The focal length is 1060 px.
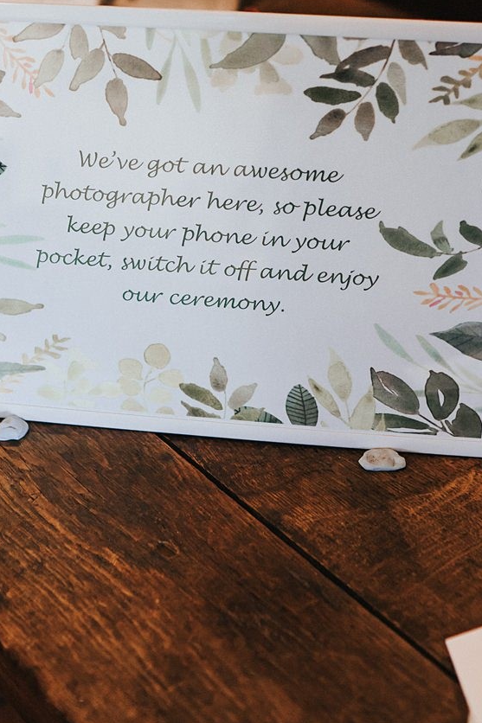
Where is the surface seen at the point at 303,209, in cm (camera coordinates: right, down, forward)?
(4, -11, 75)

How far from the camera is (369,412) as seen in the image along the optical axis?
798 millimetres

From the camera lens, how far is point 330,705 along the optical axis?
664mm

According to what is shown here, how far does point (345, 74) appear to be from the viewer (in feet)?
2.35

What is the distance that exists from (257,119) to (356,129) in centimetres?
7

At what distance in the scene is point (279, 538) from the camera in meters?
0.76

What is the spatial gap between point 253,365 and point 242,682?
229 millimetres

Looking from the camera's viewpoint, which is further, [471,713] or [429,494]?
[429,494]

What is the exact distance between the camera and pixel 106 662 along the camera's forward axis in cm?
68

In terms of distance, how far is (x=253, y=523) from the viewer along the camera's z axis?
0.77 m

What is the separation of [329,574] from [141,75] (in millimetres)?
369

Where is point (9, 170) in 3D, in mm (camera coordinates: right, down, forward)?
(-169, -139, 759)

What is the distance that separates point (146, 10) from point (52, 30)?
7 cm

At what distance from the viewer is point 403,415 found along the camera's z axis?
2.61ft

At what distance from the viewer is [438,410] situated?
0.79 metres

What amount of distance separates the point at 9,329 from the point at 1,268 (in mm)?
48

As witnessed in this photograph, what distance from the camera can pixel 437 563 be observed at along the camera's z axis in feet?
2.44

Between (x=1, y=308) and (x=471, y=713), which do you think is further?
(x=1, y=308)

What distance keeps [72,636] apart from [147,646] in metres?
0.05

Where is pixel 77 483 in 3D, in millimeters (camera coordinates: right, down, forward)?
(-121, 89, 788)

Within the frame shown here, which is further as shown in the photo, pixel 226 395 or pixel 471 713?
pixel 226 395
